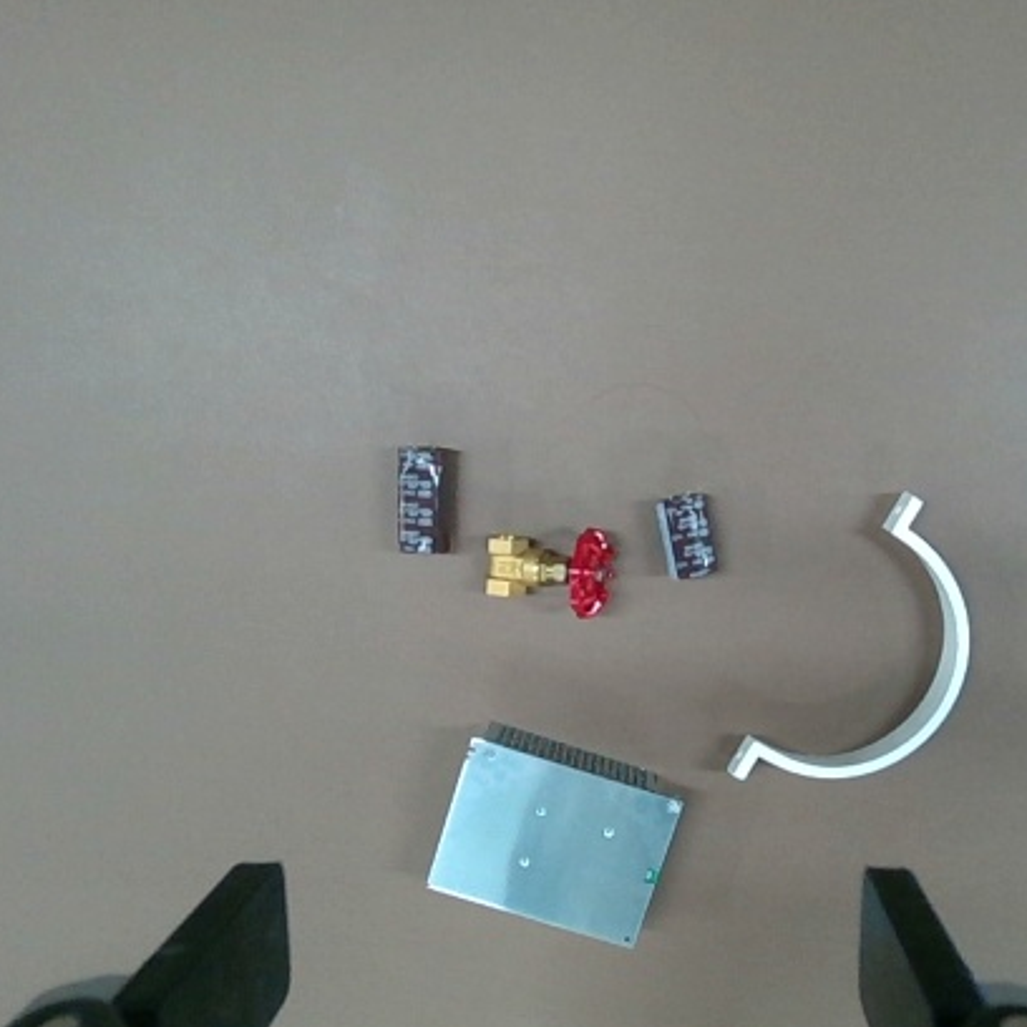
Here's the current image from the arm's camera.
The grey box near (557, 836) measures 0.13 metres across.
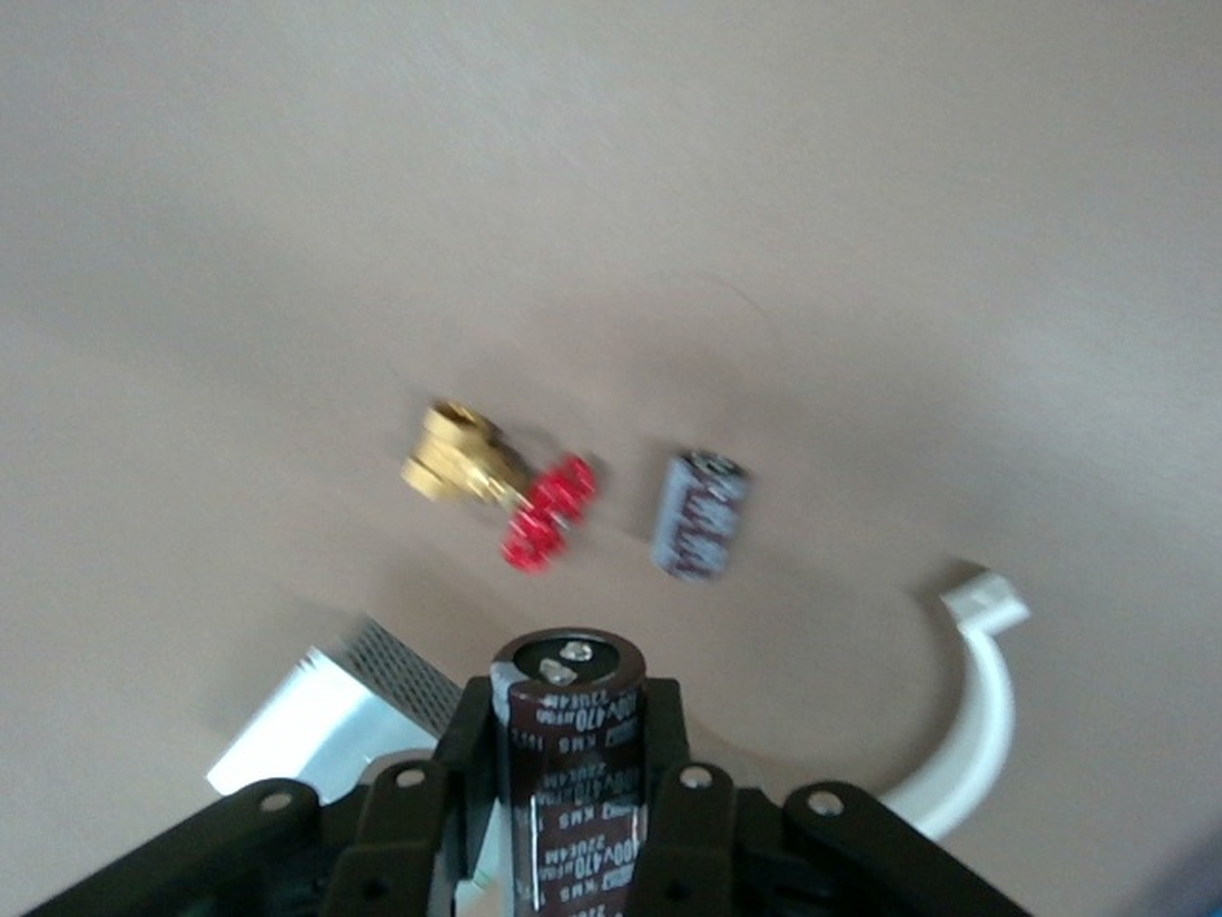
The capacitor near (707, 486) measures 0.03 metres across.
